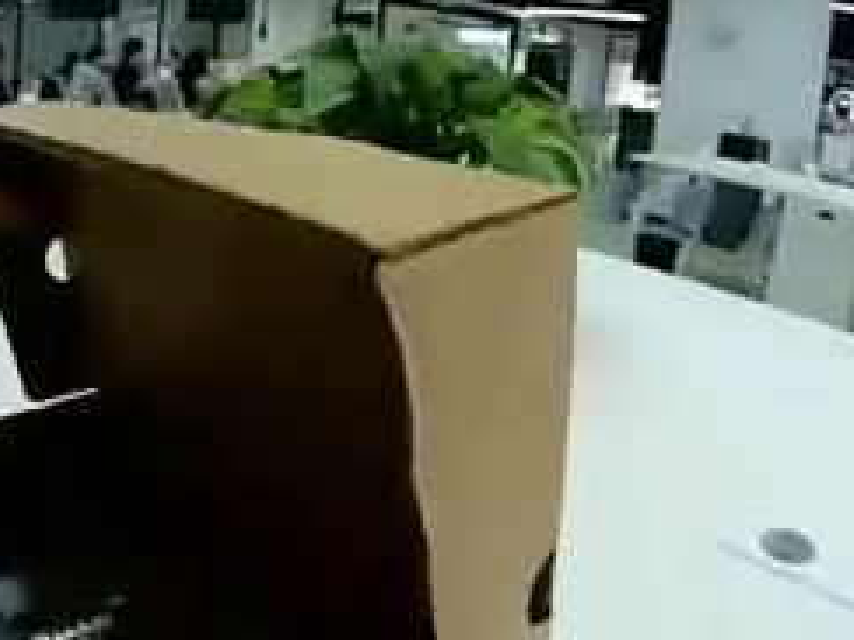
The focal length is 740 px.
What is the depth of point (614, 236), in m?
4.478
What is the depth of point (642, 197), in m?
4.496
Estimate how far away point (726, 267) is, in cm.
440.5
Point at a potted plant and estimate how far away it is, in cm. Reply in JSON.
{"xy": [411, 99], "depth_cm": 61.1}
